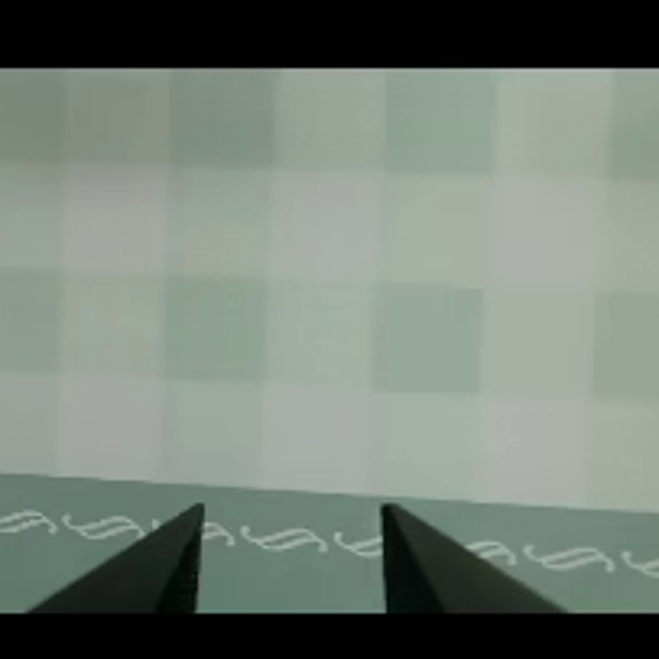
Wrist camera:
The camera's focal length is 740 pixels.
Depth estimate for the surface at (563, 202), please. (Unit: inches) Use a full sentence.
Looking through the camera, the surface at (563, 202) is about 11.3 inches away.
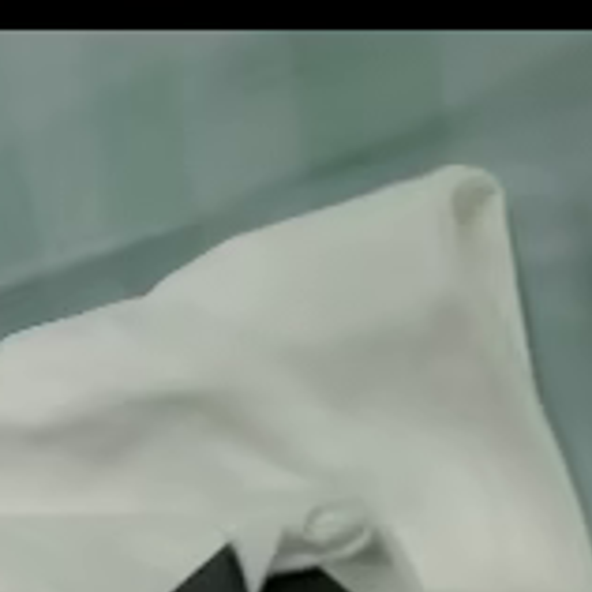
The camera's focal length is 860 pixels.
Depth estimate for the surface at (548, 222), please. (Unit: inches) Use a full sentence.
Looking through the camera, the surface at (548, 222) is about 7.0 inches away.
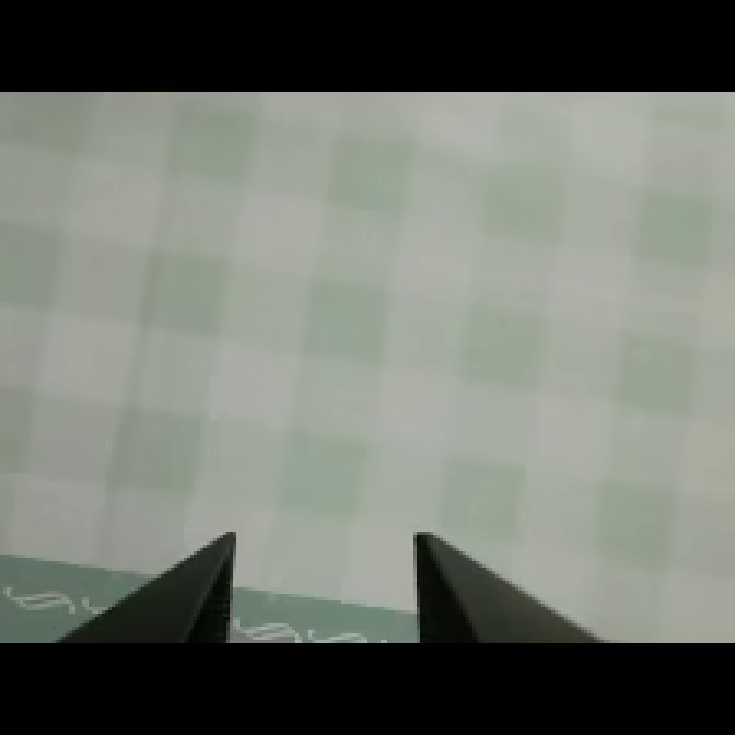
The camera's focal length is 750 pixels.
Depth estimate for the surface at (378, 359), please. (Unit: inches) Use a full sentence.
Looking through the camera, the surface at (378, 359) is about 15.2 inches away.
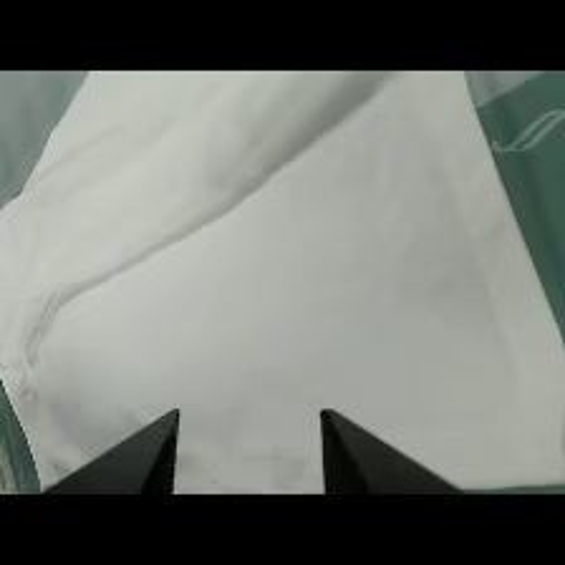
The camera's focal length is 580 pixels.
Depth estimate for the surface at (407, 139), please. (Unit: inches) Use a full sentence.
Looking through the camera, the surface at (407, 139) is about 10.3 inches away.
